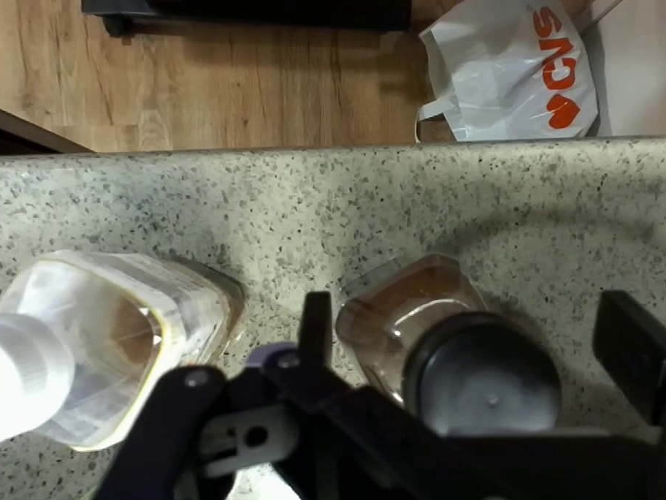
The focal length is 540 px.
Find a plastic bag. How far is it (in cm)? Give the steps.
Pixel: (507, 55)
Opposite edges: (429, 70), (589, 70)
Apparent size = 589 − 429 = 160 px
True size ≈ 30.0 cm
Depth = focal length × true size ÷ apparent size = 540 × 30.0 ÷ 160 = 101.2 cm
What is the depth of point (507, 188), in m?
0.357
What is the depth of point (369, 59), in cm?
119.2
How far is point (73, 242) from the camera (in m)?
0.334
